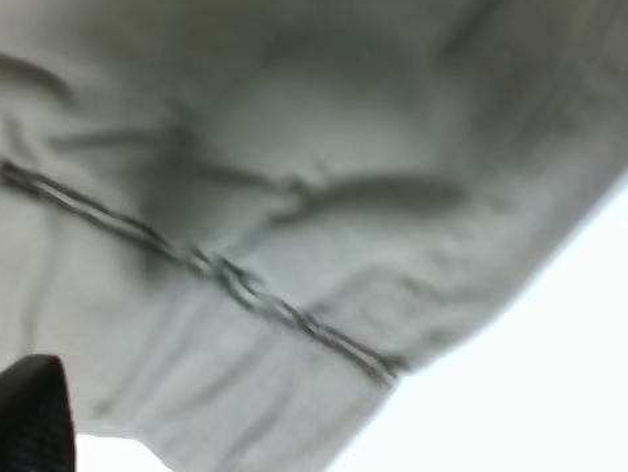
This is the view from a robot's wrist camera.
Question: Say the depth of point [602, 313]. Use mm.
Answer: 156 mm

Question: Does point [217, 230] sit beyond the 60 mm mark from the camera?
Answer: Yes

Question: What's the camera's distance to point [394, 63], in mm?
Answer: 137 mm

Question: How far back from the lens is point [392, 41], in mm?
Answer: 135 mm

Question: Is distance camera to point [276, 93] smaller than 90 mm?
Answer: No

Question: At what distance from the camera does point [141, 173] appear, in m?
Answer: 0.148 m

